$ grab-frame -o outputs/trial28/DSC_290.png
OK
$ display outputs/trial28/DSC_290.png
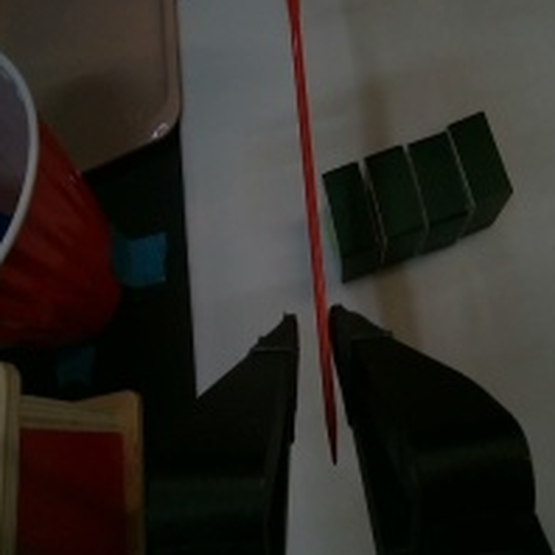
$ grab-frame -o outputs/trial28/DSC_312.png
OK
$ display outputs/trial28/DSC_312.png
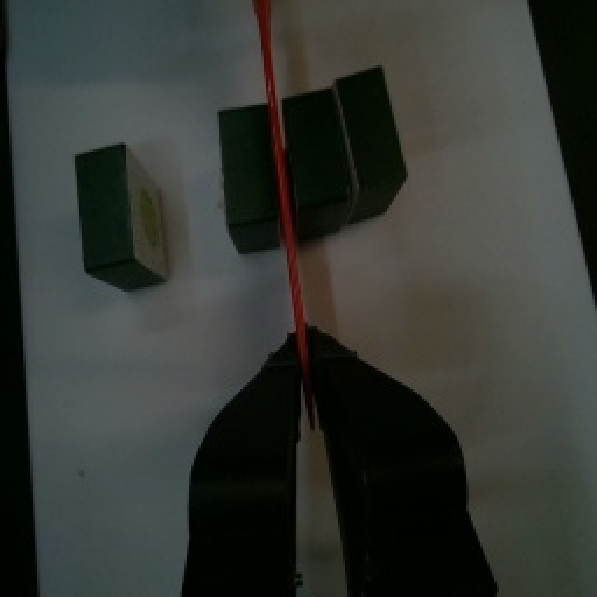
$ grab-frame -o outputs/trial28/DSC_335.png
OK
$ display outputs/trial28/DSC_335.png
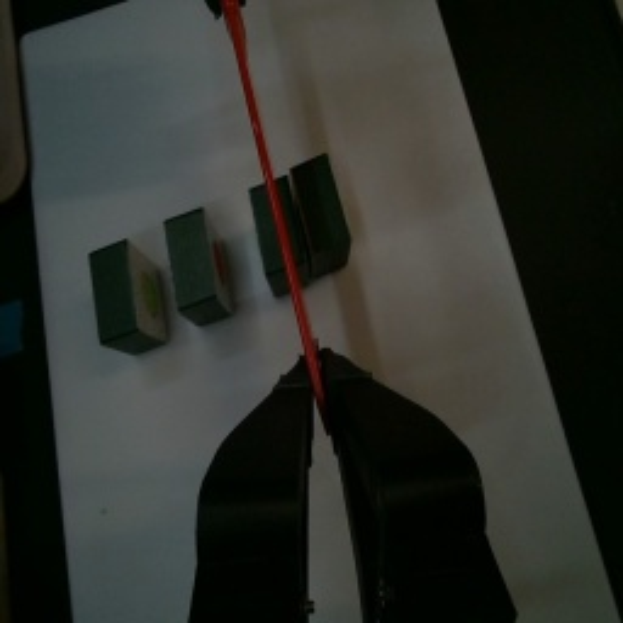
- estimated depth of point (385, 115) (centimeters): 21.3
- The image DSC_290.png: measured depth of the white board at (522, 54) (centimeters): 24.7
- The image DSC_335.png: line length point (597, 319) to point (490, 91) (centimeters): 10.9
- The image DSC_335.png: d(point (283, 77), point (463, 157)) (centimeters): 11.0
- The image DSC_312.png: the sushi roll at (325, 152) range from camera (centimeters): 13.0
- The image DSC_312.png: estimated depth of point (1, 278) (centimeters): 15.8
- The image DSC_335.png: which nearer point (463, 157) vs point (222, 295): point (222, 295)
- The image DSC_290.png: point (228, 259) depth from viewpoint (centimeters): 25.7
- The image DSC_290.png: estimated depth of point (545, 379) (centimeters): 20.1
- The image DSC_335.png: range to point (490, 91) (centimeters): 21.2
